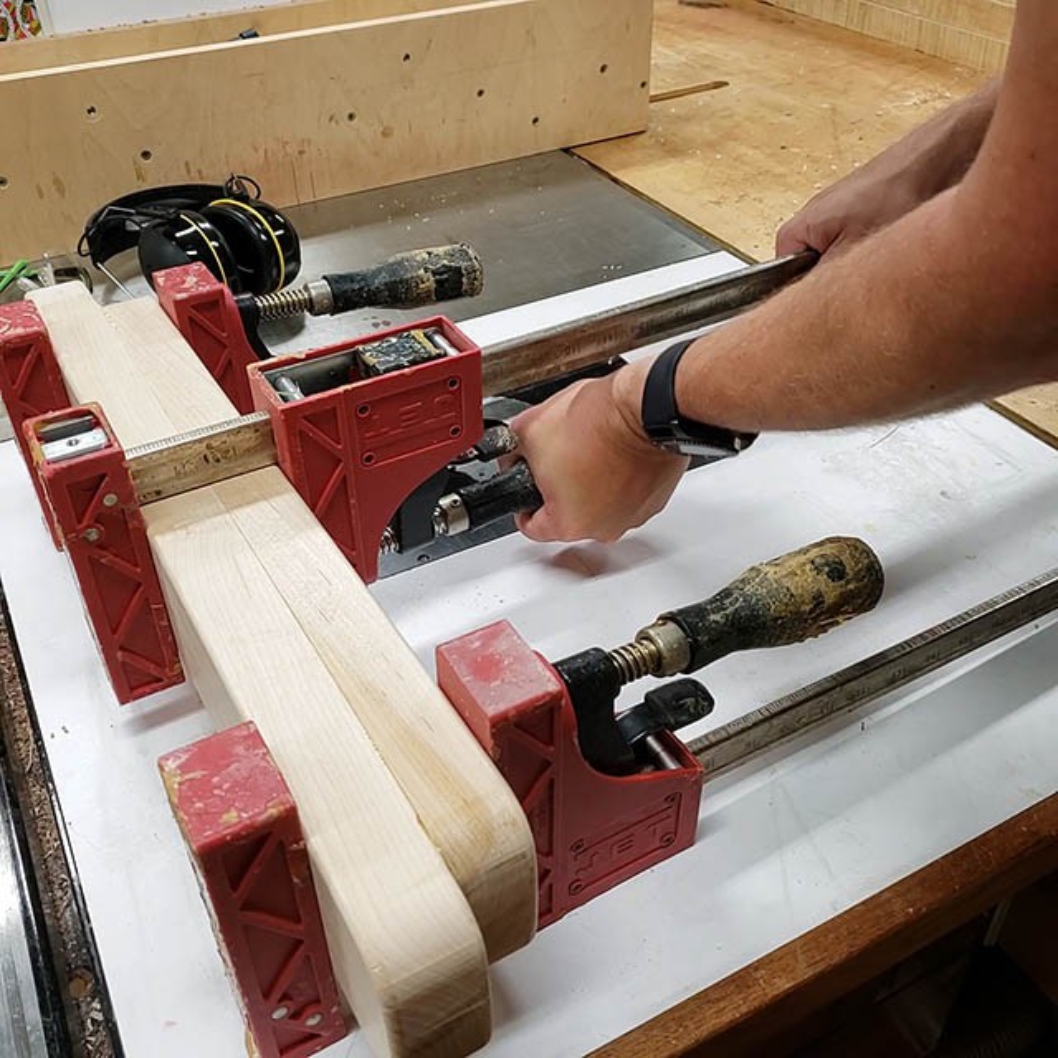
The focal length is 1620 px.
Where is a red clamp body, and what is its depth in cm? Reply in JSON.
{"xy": [559, 777], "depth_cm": 80.0}
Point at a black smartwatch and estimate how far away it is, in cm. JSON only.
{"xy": [680, 425], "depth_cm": 93.2}
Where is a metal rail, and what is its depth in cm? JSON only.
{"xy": [633, 326], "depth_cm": 106.4}
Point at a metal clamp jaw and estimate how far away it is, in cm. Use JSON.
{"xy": [376, 432], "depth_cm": 94.4}
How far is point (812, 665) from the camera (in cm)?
100.2
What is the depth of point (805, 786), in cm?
93.6
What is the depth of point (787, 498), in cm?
113.3
